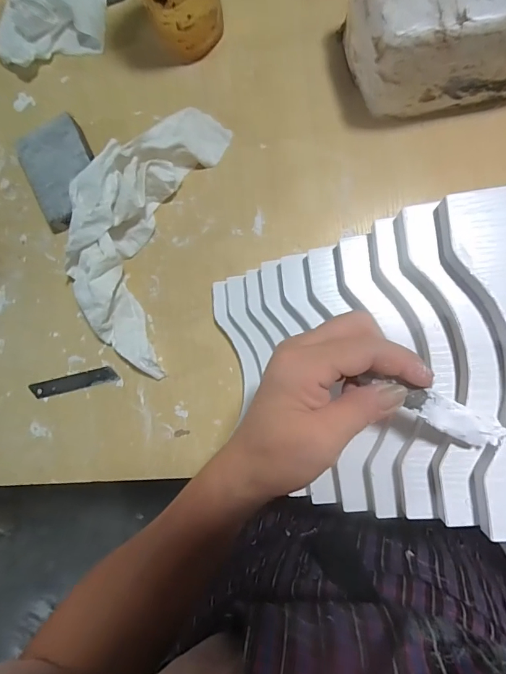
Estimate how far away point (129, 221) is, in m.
0.357
